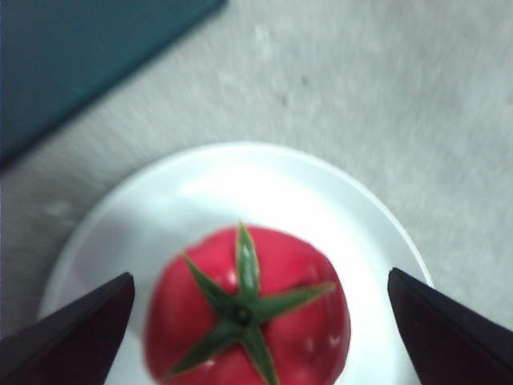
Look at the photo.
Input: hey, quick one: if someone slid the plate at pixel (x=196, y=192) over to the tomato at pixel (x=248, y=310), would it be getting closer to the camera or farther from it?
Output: closer
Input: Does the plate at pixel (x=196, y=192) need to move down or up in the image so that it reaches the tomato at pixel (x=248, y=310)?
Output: down
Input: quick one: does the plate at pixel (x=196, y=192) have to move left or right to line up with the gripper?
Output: right
